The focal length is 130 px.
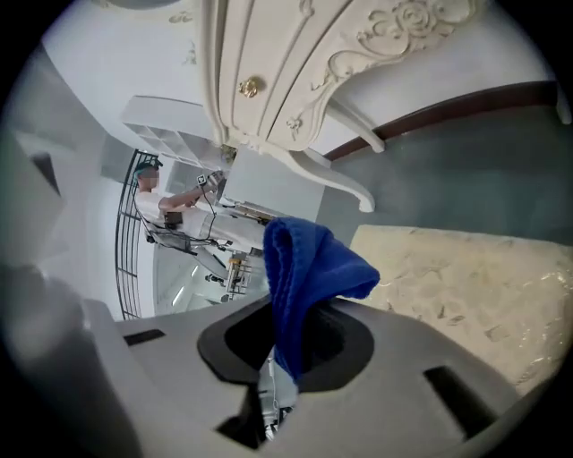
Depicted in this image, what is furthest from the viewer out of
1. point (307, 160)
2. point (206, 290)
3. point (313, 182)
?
point (206, 290)

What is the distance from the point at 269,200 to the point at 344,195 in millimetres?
539

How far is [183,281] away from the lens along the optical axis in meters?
4.779

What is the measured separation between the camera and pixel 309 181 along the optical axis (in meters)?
1.070

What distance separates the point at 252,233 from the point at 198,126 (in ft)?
2.992

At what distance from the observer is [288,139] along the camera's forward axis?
290 mm

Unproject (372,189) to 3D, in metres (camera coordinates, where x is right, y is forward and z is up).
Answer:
(0.484, 0.672, 0.202)

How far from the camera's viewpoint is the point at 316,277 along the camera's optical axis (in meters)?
0.083

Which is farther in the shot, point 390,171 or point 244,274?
point 244,274

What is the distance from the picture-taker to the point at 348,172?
0.888 m

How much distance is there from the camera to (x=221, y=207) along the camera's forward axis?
2411 mm

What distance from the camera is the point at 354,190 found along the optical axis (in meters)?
0.540

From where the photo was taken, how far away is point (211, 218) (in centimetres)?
99.0

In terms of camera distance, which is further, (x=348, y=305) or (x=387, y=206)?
(x=387, y=206)

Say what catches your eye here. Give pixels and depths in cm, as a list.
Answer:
- cloth (300, 277): 8.1 cm

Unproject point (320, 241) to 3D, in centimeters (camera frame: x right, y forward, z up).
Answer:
(2.5, 9.6, -1.2)

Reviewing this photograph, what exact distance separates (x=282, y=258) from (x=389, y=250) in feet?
0.492

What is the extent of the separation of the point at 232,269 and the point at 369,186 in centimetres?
332.5
